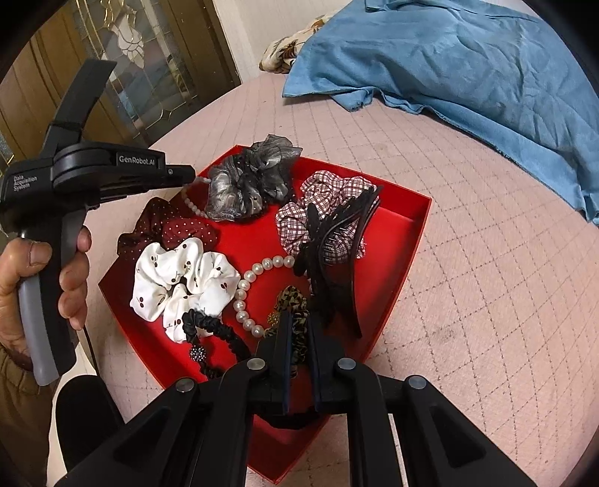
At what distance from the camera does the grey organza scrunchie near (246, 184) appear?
The camera is 200 mm from the grey organza scrunchie near (246, 184).
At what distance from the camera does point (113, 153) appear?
The camera is 88 mm from point (113, 153).
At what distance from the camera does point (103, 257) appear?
The camera is 254 mm from point (103, 257).
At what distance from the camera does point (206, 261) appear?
The camera is 170 mm from point (206, 261).
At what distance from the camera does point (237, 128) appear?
The camera is 374 mm from point (237, 128).
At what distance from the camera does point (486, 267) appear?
The camera is 158 mm from point (486, 267).
